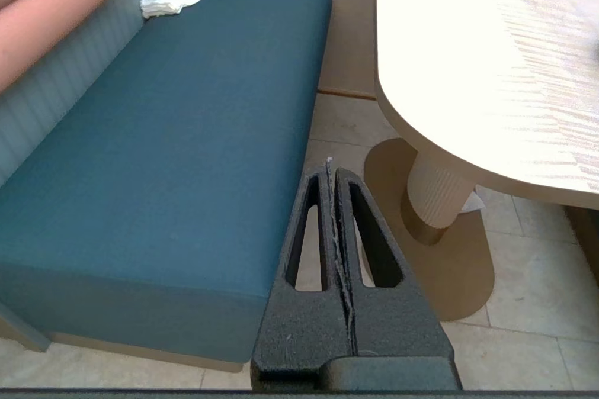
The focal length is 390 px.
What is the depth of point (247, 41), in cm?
105.7
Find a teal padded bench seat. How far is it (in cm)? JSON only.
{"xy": [119, 243], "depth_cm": 61.6}
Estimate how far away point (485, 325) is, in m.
1.083
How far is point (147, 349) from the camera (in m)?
0.901
